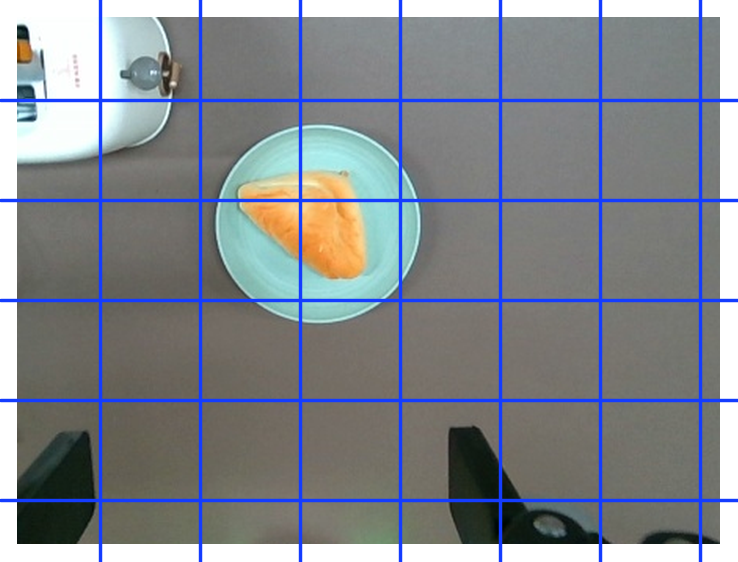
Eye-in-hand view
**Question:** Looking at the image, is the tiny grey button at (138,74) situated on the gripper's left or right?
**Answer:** Left

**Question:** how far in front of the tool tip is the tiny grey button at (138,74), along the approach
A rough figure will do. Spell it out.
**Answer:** Thirty-one centimetres

